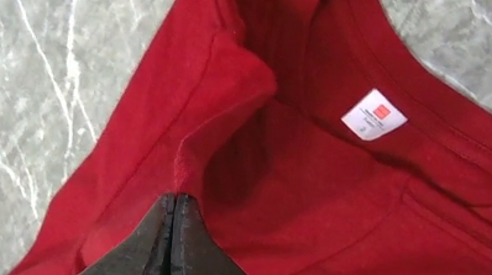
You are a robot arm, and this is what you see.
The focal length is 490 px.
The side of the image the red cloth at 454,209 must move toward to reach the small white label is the left.
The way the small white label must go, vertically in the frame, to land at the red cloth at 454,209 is down.
